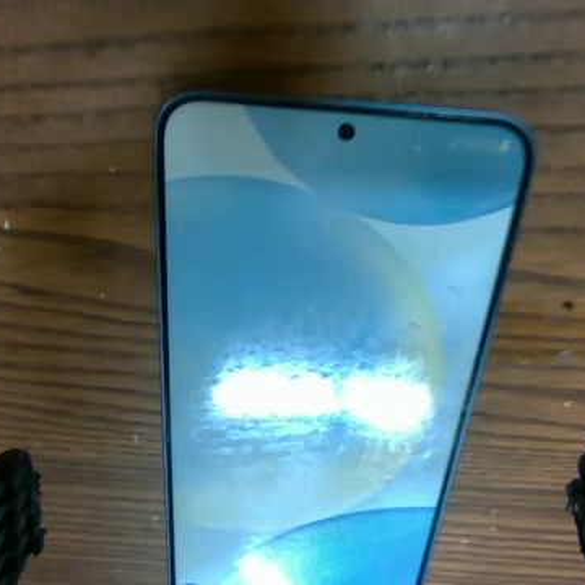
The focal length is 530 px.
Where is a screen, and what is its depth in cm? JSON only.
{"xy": [324, 340], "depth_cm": 12.2}
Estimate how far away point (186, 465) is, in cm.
13.9
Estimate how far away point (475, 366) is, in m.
0.124
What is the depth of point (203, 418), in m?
0.133
